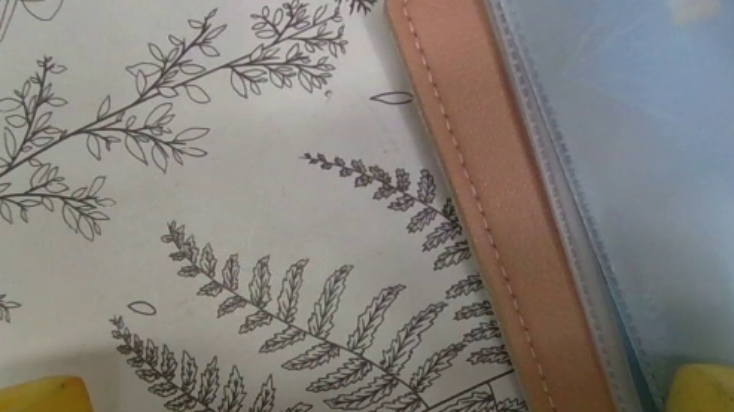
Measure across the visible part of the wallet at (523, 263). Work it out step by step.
Physical size ~ 1.6 cm
Endpoints: (484, 279), (571, 246)
Size in pixels = sqrt((571 - 484)**2 + (279 - 246)**2) = 93 px
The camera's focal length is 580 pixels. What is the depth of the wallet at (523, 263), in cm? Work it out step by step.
Depth = focal length * physical size / size in pixels = 580 * 1.6 / 93 = 10.0 cm
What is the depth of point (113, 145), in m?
0.108
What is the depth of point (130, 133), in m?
0.108
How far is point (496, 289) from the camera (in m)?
0.102
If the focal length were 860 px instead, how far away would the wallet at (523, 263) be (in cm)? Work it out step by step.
Depth = focal length * physical size / size in pixels = 860 * 1.6 / 93 = 14.8 cm
